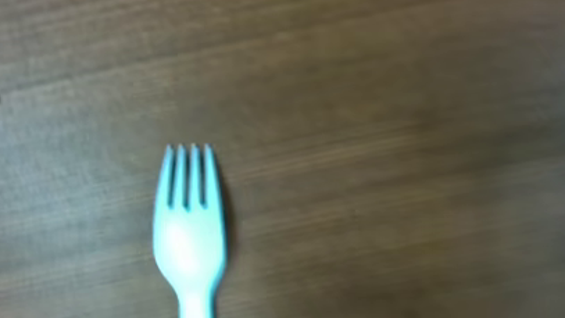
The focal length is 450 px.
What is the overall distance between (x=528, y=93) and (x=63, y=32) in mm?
183

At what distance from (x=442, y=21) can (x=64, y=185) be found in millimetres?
161

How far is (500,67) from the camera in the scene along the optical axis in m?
0.179

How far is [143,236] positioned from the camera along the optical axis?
0.576 feet

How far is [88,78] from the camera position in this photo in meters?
0.178

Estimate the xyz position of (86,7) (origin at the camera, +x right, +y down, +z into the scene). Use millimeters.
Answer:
(-77, -59, 178)

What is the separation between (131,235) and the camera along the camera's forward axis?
17.6 cm

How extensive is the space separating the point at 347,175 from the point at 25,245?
132mm

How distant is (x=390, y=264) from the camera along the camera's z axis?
176 millimetres

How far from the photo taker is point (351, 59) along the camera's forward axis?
0.179m

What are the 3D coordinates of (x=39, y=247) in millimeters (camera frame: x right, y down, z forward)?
(-98, 36, 175)

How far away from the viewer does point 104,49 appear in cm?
17.8

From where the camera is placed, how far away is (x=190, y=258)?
0.570 feet

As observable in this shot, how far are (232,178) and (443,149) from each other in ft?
0.272

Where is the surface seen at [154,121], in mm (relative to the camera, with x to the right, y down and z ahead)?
(-50, -15, 177)

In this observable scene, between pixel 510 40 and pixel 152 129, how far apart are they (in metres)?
0.143

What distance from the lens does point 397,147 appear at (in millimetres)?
177

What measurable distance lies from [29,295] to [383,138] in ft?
0.508
